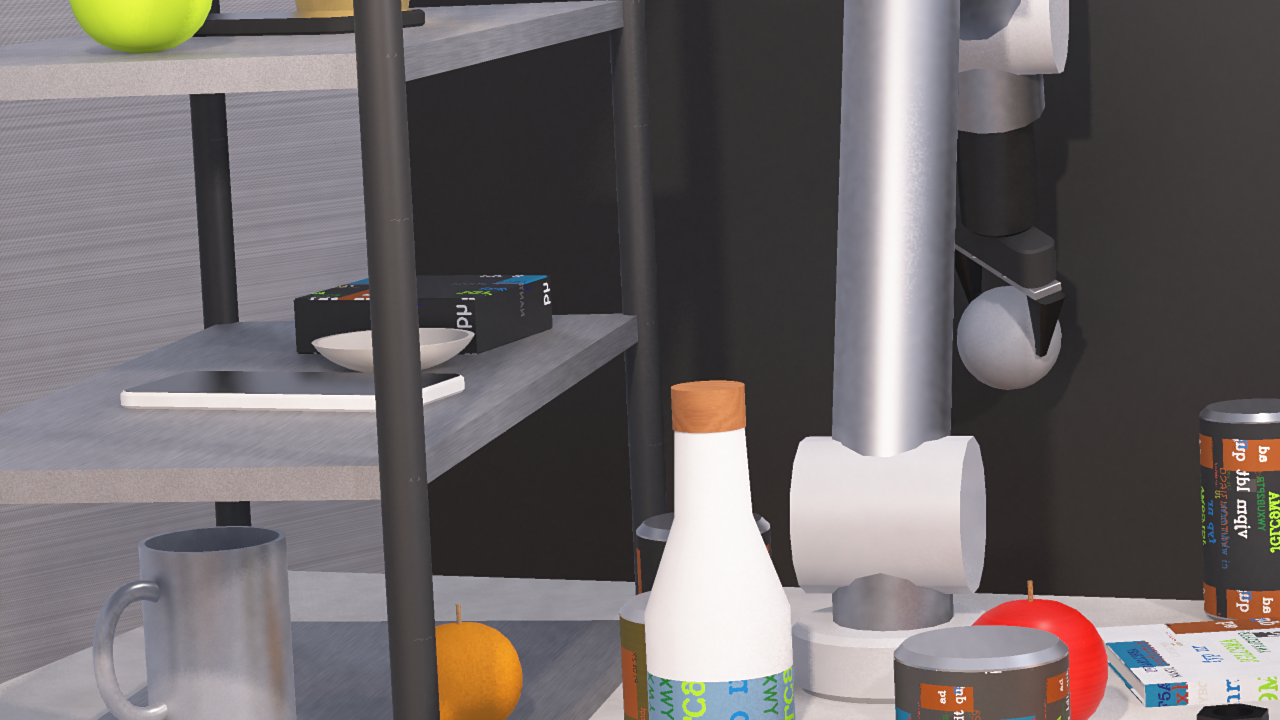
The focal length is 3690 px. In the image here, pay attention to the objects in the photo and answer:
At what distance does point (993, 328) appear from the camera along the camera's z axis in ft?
7.680

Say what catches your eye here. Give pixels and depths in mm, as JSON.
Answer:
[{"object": "bottle", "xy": [716, 578], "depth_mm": 1486}, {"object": "mug", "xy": [206, 627], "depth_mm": 1799}]

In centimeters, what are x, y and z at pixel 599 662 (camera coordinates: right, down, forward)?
(-2.2, 16.4, 200.4)

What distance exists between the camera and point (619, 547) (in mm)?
2568

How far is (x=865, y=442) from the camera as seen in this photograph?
1.955 m

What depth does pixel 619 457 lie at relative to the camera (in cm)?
255.9

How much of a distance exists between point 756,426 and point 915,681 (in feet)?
3.218

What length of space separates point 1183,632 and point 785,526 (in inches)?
21.05

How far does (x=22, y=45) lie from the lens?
5.941 feet

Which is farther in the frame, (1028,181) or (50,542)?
(50,542)

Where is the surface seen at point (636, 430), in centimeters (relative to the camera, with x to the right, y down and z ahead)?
(-0.2, 4.0, 208.8)

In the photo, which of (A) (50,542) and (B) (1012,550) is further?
(A) (50,542)

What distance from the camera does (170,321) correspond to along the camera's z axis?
4.390 m

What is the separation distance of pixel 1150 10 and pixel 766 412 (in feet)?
1.253

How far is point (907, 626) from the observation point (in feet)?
6.405

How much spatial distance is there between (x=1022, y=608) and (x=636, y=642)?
10.19 inches

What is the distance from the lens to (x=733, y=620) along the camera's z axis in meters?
1.482
